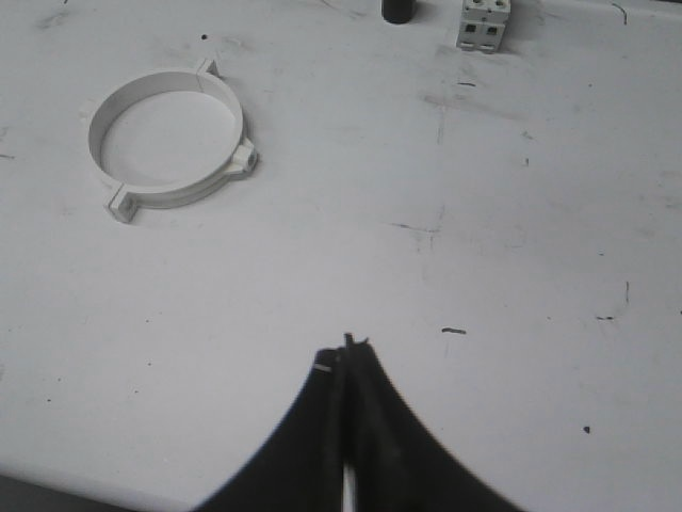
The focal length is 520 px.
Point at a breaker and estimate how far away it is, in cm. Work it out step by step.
Position in the image: (484, 16)
Edges: (461, 21), (505, 27)
Span in the image = sqrt((505 - 461)^2 + (27 - 21)^2) = 44 px
Real span ≈ 3.6 cm
Depth = focal length * real span / span in the image = 520 * 3.6 / 44 = 42.5 cm
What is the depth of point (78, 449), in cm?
31.2
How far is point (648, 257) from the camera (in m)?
0.364
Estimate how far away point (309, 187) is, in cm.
39.7
